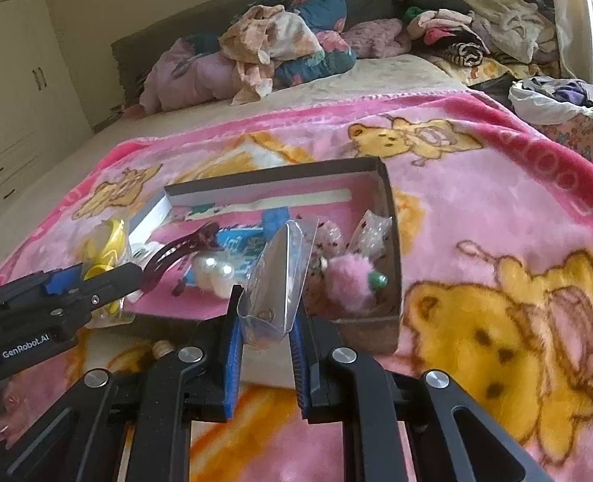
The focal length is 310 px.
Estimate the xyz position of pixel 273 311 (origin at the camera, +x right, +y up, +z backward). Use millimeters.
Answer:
(-7, -23, -97)

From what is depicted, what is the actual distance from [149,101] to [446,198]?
5.502ft

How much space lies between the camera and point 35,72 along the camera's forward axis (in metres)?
1.65

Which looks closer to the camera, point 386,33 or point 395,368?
point 395,368

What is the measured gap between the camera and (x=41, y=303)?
0.393ft

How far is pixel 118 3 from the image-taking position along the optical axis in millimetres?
1617

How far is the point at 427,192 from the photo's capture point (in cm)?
32.6

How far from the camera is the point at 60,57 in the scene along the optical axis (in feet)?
6.11

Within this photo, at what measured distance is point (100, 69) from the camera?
78.67 inches

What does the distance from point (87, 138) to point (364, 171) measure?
3.05 meters

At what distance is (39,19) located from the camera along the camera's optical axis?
1490 mm

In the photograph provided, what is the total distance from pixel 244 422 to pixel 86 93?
3.14 meters

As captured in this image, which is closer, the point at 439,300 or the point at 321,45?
the point at 439,300

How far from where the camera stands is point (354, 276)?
18.9 cm

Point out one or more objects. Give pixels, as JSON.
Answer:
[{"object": "small clear card packet", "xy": [276, 282]}]

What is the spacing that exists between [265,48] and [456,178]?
1000 mm

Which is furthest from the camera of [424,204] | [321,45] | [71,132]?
[71,132]

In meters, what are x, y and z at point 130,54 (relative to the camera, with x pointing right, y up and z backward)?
(-1.255, 1.428, -1.790)
